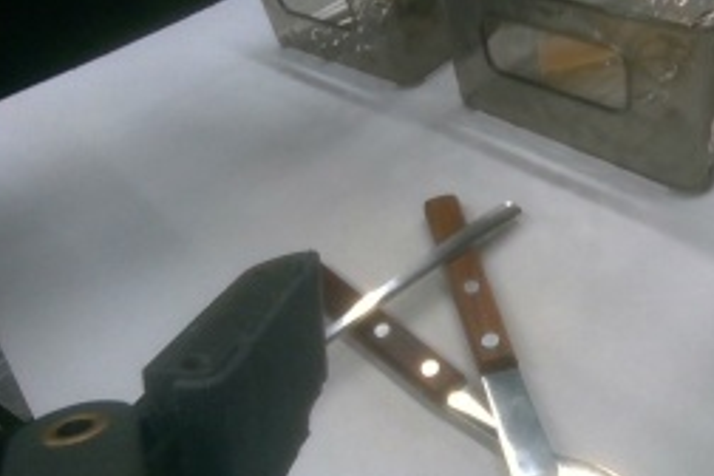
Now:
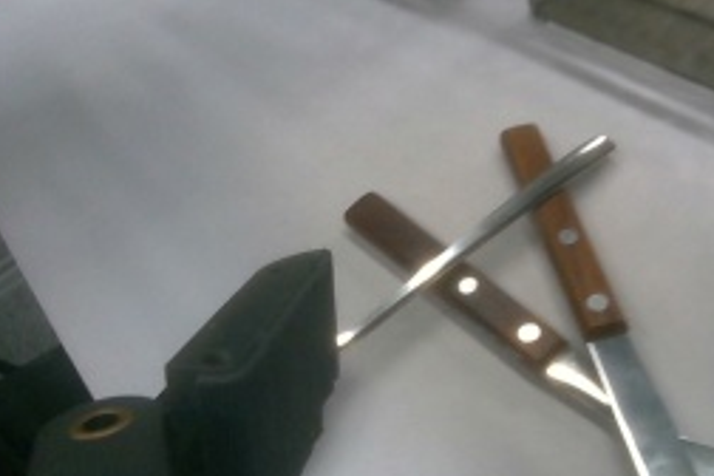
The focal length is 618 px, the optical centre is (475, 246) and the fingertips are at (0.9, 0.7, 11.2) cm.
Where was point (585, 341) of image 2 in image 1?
[479, 375]
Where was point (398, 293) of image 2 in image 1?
[327, 332]
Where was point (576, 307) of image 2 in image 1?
[474, 346]
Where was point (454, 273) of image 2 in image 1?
[372, 320]
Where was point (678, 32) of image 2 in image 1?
[579, 115]
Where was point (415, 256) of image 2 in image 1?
[341, 307]
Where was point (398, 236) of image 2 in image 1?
[329, 291]
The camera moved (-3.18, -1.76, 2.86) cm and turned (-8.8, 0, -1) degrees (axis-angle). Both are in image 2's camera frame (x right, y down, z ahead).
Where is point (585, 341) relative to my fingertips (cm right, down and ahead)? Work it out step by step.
Same point in image 1: (479, 375)
Lens distortion: small
With the camera's turn undone = (479, 375) rotated by (8.8, 0, 1) degrees = (478, 278)
Disparity in x = 478 - 585 = -107 px
Pixels from centre = 478 - 475 = 3 px
Depth = (focal length * move right - pixels from centre * move ahead) / disparity = (618 * (-3.18) - 3 * 2.86) / (-107) = (-1965.24 - 8.58) / (-107) = -1973.82 / (-107) = 18.4 cm
Right of the camera = (x - centre x) * depth / focal length = (585 - 475) * 18.4 / 618 = 3.3 cm
Down from the camera = (y - centre y) * depth / focal length = (341 - 246) * 18.4 / 618 = 2.8 cm
From the fingertips = (right, down, depth) - fingertips = (3.3, 2.8, 18.4) - (0.9, 0.7, 11.2) = (2.4, 2.1, 7.2) cm
Would the fingertips close on that exact spot? no
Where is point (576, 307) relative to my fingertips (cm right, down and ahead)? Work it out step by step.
Same point in image 1: (474, 346)
Lens distortion: small
With the camera's turn undone = (474, 346) rotated by (8.8, 0, 1) degrees = (473, 250)
Disparity in x = 473 - 576 = -103 px
Pixels from centre = 473 - 475 = -2 px
Depth = (focal length * move right - pixels from centre * move ahead) / disparity = (618 * (-3.18) - (-2) * 2.86) / (-103) = (-1965.24 - (-5.72)) / (-103) = -1959.52 / (-103) = 19.0 cm
Right of the camera = (x - centre x) * depth / focal length = (576 - 475) * 19.0 / 618 = 3.1 cm
Down from the camera = (y - centre y) * depth / focal length = (307 - 246) * 19.0 / 618 = 1.9 cm
From the fingertips = (right, down, depth) - fingertips = (3.1, 1.9, 19.0) - (0.9, 0.7, 11.2) = (2.2, 1.2, 7.8) cm
Would the fingertips close on that exact spot? no
